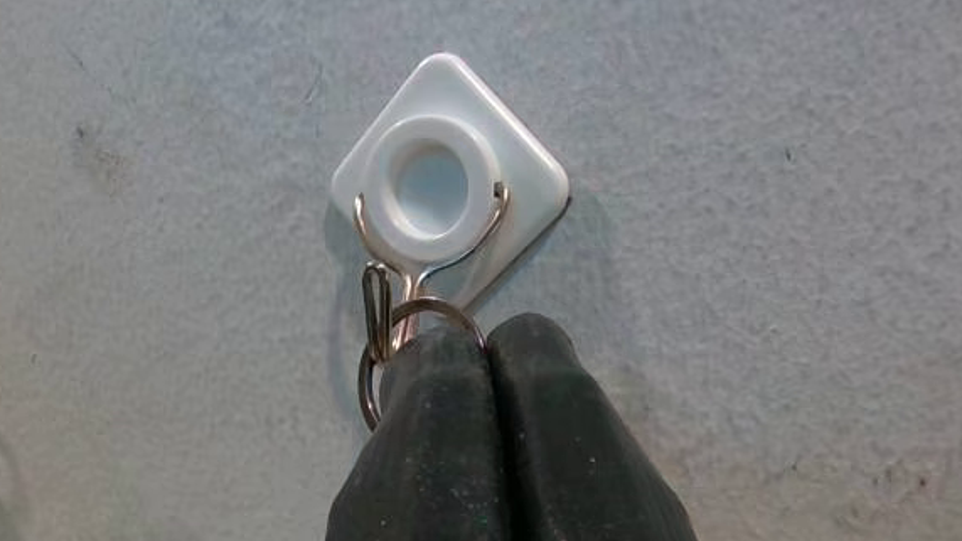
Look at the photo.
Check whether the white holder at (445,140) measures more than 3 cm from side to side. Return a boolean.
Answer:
true
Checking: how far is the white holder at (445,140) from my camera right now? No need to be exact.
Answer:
around 14 cm
